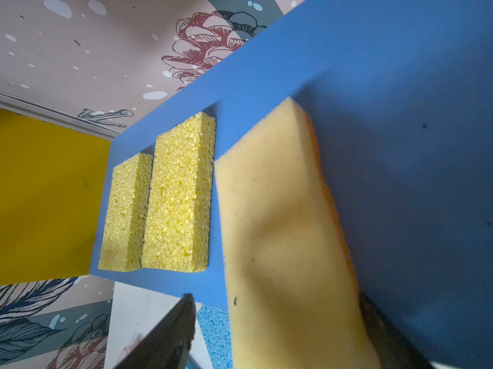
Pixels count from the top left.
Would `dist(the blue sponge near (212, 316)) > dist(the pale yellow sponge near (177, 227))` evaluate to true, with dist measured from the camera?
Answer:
yes
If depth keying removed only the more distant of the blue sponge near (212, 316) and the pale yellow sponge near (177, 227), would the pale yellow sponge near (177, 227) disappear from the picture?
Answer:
no
